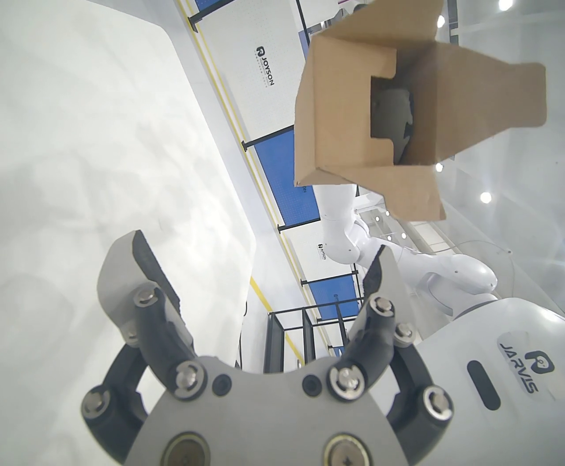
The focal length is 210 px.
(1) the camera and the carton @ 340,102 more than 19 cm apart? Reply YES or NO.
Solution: NO
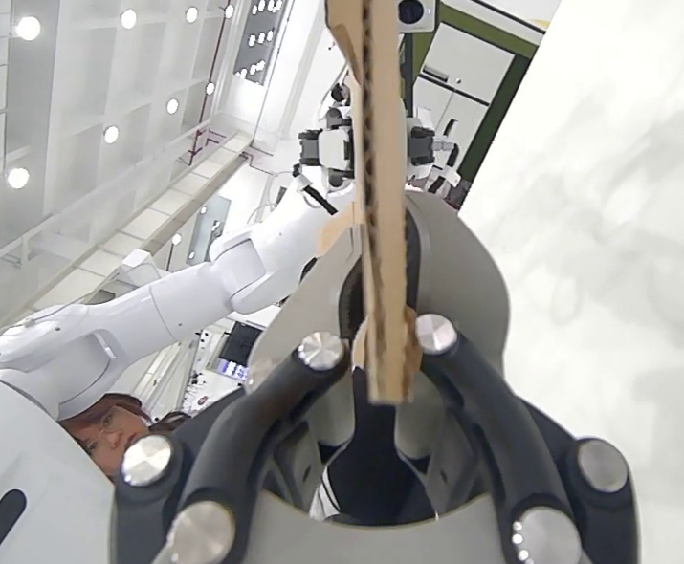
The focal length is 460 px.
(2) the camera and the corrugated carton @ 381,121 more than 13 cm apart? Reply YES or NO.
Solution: NO
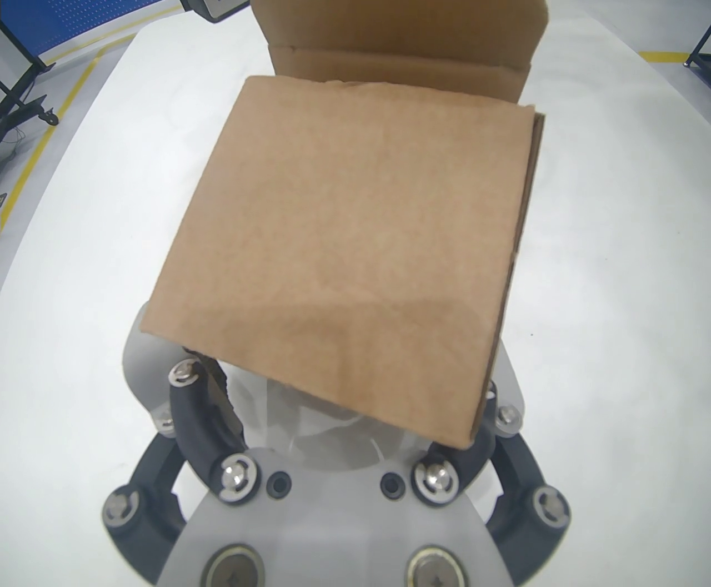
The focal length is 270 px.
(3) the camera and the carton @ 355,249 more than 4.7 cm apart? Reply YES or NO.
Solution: YES
